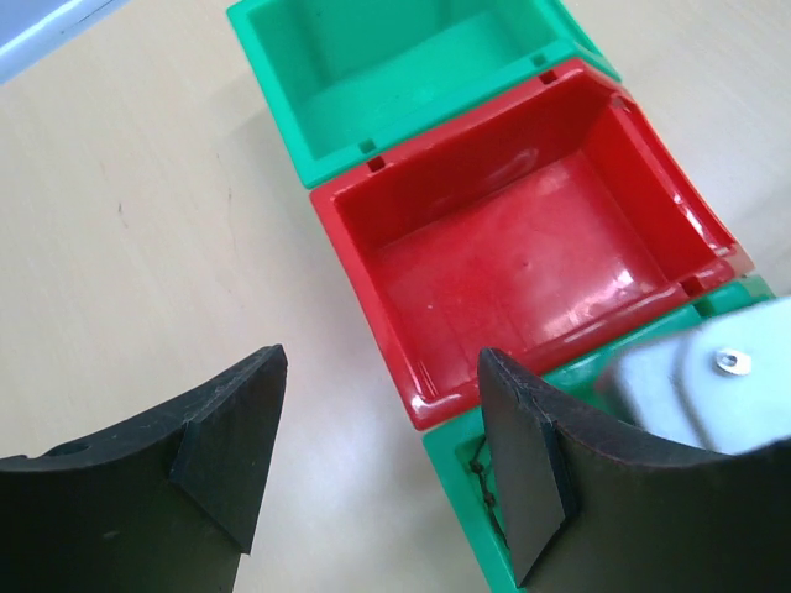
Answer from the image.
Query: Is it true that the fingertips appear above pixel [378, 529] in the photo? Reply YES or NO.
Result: YES.
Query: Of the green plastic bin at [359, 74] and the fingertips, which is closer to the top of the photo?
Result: The green plastic bin at [359, 74] is nearer the top of the photo than the fingertips.
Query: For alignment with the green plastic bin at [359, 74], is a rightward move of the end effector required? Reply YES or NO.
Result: NO
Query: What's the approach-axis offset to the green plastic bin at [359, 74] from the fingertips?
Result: Around 242 millimeters to go.
